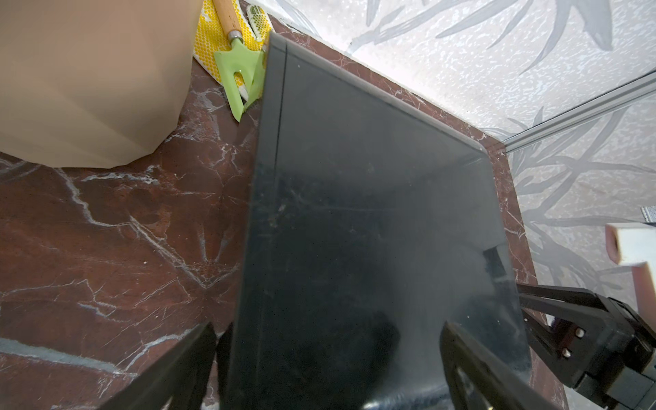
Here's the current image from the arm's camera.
(1) How far do you have to raise or lower the gripper, in its own frame, to point straight at the beige pot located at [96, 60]? No need to be exact.
Solution: Up 0.10 meters
(2) Tell me the sideways offset of the beige pot relative to the end effector. No need to be exact.
Solution: Left 0.10 meters
(3) How deep is the beige pot relative to the fingertips, in the gripper's pointing direction? No need to be exact.
Solution: About 0.06 meters
